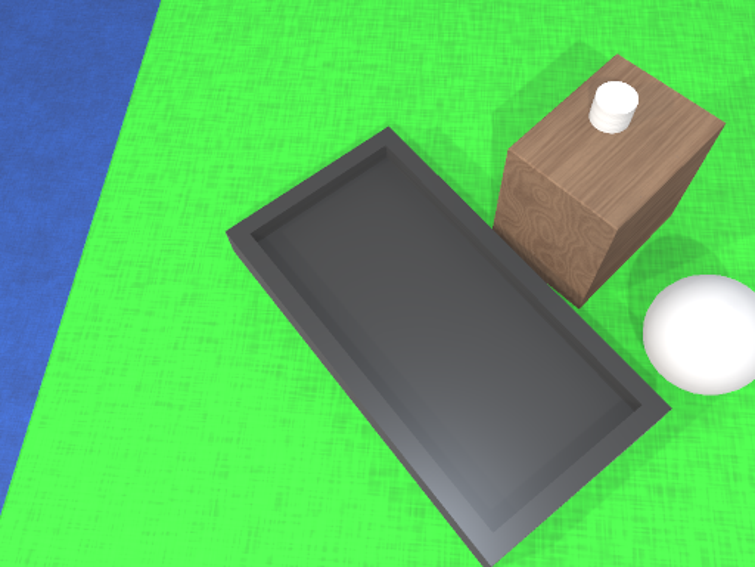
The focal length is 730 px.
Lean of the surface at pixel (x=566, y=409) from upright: 90 degrees
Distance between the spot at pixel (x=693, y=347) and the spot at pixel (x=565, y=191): 2.7 in
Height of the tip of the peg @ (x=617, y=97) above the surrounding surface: 0.4 in
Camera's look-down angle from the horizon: 63 degrees
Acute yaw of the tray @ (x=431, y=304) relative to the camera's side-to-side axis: 52 degrees
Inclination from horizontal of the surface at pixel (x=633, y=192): 0 degrees
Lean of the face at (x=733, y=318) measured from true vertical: 82 degrees
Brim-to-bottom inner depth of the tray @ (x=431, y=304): 0.3 in
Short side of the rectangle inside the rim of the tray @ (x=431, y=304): 2.7 in
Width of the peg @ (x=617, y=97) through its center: 0.6 in
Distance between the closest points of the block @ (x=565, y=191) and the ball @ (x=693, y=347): 0.8 in
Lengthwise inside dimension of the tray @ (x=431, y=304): 5.7 in
